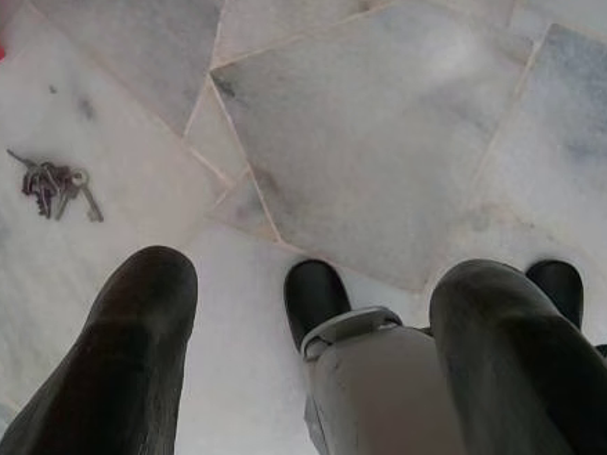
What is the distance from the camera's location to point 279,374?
2.095 feet

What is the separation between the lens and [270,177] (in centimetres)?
64.3

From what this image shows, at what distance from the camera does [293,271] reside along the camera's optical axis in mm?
634

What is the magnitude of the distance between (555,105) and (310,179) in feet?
0.943

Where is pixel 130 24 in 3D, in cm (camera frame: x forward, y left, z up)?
(64.3, 19.7, 23.1)

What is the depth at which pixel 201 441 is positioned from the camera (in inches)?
24.98

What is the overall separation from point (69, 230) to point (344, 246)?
31.7 centimetres

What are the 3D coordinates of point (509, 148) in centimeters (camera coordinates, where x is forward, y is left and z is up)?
(65.3, -23.1, 8.8)

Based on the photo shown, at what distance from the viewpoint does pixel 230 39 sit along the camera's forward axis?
0.646 m

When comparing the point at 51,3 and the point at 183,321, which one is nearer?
the point at 183,321

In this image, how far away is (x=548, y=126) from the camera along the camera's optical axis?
25.80 inches

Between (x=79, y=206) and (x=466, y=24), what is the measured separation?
48.6 centimetres

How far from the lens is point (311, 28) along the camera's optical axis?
0.649 metres

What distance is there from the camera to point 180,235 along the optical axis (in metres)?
0.639

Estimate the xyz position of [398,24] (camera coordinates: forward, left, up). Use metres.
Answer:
(0.653, -0.106, 0.228)

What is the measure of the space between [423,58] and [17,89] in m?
0.465

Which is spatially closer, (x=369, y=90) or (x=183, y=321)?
(x=183, y=321)

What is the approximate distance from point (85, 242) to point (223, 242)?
16.0 cm

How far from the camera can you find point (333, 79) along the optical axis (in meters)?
0.648

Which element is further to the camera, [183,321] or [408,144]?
[408,144]

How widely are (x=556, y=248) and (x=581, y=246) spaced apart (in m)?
0.028
